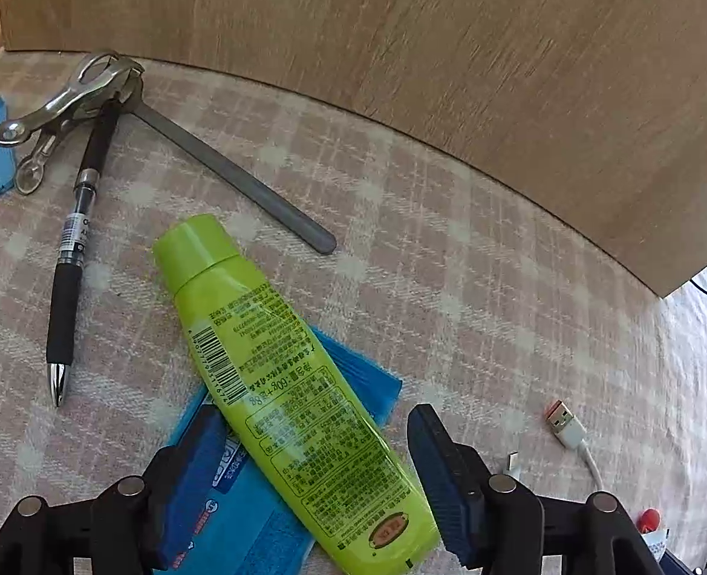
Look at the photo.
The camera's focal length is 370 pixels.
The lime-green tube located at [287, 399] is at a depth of 103mm.
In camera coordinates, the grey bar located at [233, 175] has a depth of 137mm.
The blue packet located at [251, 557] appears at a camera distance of 92mm.
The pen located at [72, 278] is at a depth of 102mm.
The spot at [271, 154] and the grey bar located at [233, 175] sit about 20mm from each other.
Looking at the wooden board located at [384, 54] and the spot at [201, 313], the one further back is the wooden board located at [384, 54].
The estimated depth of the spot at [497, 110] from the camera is 160mm.
